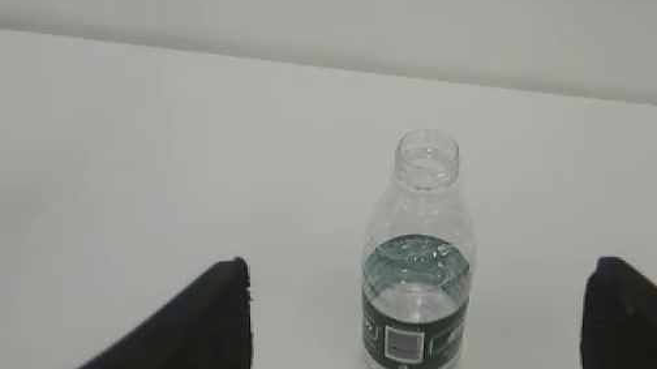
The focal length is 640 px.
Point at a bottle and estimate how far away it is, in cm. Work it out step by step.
Pixel: (417, 266)
Opposite edges: (363, 254), (475, 254)
Span in the image = 475 - 363 = 112 px
Physical span ≈ 5.8 cm
Distance from the camera = focal length · physical span / span in the image = 640 · 5.8 / 112 = 33.1 cm
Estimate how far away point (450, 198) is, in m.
0.300
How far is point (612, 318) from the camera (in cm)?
10.2
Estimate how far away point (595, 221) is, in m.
0.501
